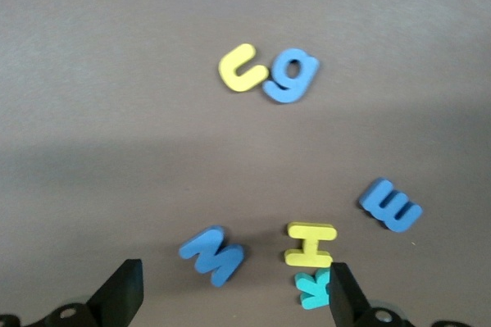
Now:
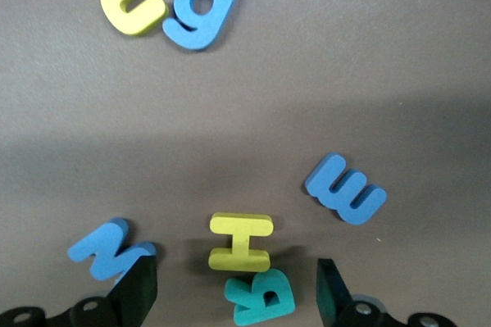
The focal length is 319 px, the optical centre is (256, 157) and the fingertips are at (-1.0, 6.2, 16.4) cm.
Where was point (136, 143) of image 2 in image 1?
[235, 169]
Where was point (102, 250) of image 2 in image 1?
[205, 250]
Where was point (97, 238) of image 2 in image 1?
[202, 240]
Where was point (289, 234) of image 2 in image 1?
[346, 239]
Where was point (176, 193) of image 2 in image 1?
[264, 207]
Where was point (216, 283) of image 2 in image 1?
[289, 276]
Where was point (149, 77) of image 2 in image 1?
[249, 121]
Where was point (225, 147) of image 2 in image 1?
[302, 172]
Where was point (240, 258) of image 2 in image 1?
[310, 257]
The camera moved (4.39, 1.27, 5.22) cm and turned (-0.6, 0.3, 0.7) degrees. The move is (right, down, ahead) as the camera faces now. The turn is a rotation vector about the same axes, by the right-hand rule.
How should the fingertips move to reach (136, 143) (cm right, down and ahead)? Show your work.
In image 1: (235, 169)
Lens distortion: small
With the camera's turn undone = (235, 169) rotated by (0.6, -0.3, -0.7) degrees = (233, 166)
Parallax in x = 233 - 136 = 97 px
Pixels from centre = 233 - 256 = -23 px
Depth = (focal length * move right - pixels from centre * move ahead) / parallax = (319 * 4.39 - (-23) * 5.22) / 97 = (1400.41 - (-120.06)) / 97 = 1520.47 / 97 = 15.7 cm
Right of the camera = (x - centre x) * depth / focal length = (136 - 256) * 15.7 / 319 = -5.9 cm
Down from the camera = (y - centre y) * depth / focal length = (143 - 157) * 15.7 / 319 = -0.7 cm
From the fingertips = (right, down, depth) - fingertips = (-5.9, -0.7, 15.7) - (-1.0, 6.2, 16.4) = (-4.9, -6.9, -0.7) cm
Is that point where the fingertips would close? no
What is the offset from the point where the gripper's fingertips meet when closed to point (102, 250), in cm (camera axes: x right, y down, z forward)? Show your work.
In image 1: (205, 250)
Lens distortion: small
With the camera's turn undone = (205, 250) rotated by (0.6, -0.3, -0.7) degrees = (205, 247)
Parallax in x = 205 - 102 = 103 px
Pixels from centre = 205 - 256 = -51 px
Depth = (focal length * move right - pixels from centre * move ahead) / parallax = (319 * 4.39 - (-51) * 5.22) / 103 = (1400.41 - (-266.22)) / 103 = 1666.63 / 103 = 16.2 cm
Right of the camera = (x - centre x) * depth / focal length = (102 - 256) * 16.2 / 319 = -7.8 cm
Down from the camera = (y - centre y) * depth / focal length = (250 - 157) * 16.2 / 319 = 4.7 cm
From the fingertips = (right, down, depth) - fingertips = (-7.8, 4.7, 16.2) - (-1.0, 6.2, 16.4) = (-6.8, -1.5, -0.2) cm
Is that point where the fingertips would close? no
